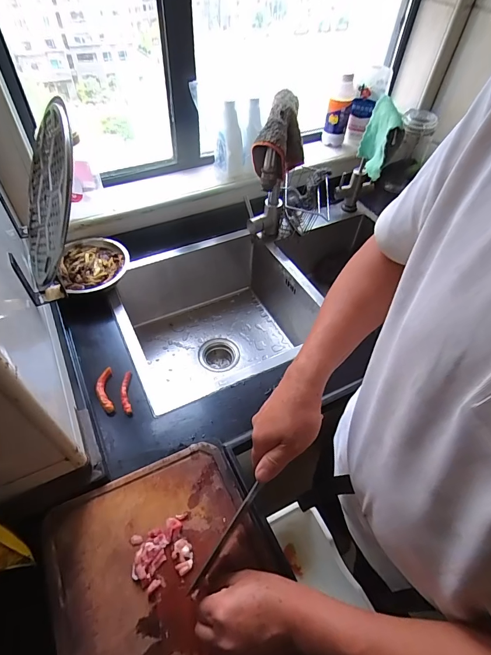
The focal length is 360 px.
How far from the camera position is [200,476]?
0.536m

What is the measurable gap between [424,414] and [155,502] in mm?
398

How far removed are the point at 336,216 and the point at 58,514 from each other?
3.161 ft

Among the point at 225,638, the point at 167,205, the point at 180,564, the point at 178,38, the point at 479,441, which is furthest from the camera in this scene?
the point at 167,205

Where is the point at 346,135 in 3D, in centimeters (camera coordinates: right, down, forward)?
(28.4, -54.6, 104.8)

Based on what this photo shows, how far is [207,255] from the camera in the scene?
934 mm

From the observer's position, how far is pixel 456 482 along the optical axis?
26.8 centimetres

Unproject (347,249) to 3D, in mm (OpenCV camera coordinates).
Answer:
(302, -233, 1089)

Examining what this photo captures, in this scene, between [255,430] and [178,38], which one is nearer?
[255,430]

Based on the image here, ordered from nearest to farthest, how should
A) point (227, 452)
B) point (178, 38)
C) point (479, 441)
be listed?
point (479, 441)
point (227, 452)
point (178, 38)

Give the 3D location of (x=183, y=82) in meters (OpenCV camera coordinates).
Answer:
(-0.140, -0.547, 0.814)

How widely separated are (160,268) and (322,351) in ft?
1.893

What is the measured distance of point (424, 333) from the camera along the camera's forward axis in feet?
0.934

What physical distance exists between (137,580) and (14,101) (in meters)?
0.813

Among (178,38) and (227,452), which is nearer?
(227,452)

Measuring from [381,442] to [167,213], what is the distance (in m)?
0.754

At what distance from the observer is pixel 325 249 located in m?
1.051

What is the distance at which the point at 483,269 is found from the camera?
9.52 inches

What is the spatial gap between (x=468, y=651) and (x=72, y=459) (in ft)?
1.524

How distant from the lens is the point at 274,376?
0.680 metres

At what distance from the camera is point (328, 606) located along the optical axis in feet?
1.207

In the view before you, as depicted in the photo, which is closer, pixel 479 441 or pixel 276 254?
pixel 479 441

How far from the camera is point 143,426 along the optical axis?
0.611 metres
